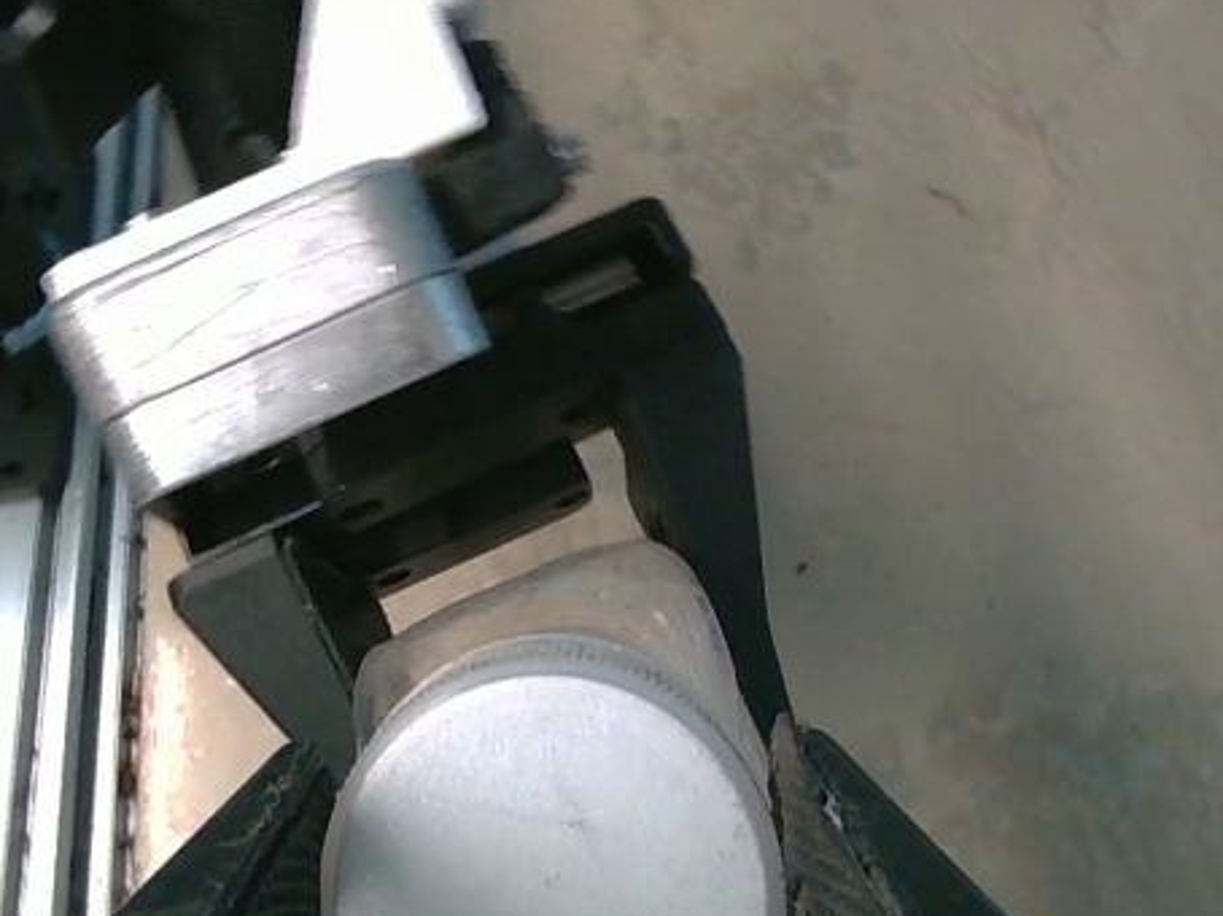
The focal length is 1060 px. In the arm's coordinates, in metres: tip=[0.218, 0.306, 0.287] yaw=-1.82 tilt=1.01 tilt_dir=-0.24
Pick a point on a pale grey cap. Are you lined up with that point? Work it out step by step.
Pale grey cap: at (540, 871)
Where the gripper would land if lowered vertically: (555, 790)
Offset right in the picture ≈ -0.001 m
Offset up in the picture ≈ -0.008 m
Picture right, in the arm's axes = (cos(yaw), sin(yaw)) = (cos(-1.82), sin(-1.82)) = (-0.247, -0.969)
Picture up, in the arm's axes = (-sin(yaw), cos(yaw)) = (0.969, -0.247)
Move = offset right * picture right + offset up * picture up = -0.001 * (-0.247, -0.969) + (-0.008) * (0.969, -0.247) = (-0.008, 0.003) m
Goal = tip + move = (0.218, 0.306) + (-0.008, 0.003) = (0.210, 0.309) m
Distance to move = sqrt((-0.008)^2 + 0.003^2) = 0.009 m
Lined up (within 0.02 m)? 0.009 < 0.02, so yes
